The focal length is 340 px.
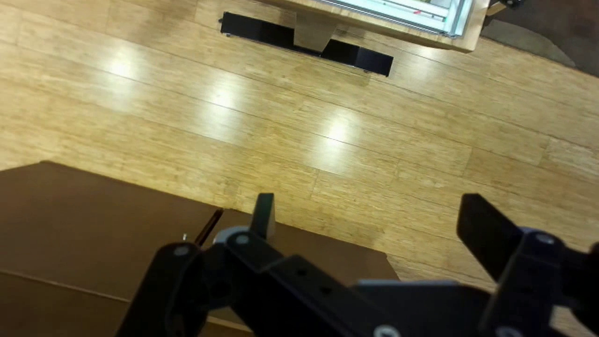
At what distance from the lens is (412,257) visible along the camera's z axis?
1.615 metres

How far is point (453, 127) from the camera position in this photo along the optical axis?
148.7cm

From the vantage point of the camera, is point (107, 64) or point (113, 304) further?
point (107, 64)

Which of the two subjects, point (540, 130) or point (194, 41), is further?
point (540, 130)

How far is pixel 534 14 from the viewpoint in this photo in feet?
4.646

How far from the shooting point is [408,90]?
4.750 feet

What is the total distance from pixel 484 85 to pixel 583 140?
1.744ft

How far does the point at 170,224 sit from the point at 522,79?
5.015 ft

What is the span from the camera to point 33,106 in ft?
4.613

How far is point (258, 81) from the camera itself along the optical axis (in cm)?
141.8

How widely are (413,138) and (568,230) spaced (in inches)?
35.28

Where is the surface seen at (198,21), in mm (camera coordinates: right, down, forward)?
(-413, -596, 1371)

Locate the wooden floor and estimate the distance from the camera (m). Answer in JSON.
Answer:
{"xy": [337, 173], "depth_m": 1.503}

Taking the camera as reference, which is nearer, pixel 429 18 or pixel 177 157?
pixel 429 18

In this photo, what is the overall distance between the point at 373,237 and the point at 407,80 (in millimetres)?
707

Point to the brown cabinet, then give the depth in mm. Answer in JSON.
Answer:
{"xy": [103, 211], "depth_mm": 1114}

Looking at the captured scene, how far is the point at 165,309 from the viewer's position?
0.087m

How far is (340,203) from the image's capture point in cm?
153.2

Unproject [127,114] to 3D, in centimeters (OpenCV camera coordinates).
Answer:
(-72.2, -23.2, 142.2)
